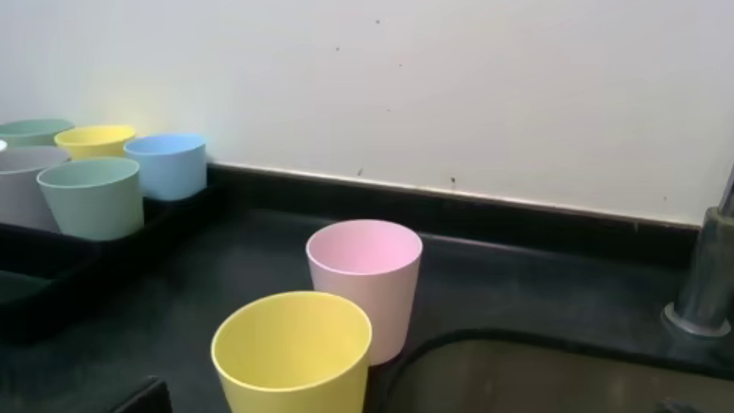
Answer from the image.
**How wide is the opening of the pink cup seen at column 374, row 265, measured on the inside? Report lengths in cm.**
7 cm

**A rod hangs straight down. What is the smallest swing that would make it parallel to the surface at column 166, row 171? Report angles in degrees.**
5°

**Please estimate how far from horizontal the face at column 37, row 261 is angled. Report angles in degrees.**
88°

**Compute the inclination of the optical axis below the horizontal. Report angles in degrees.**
24°

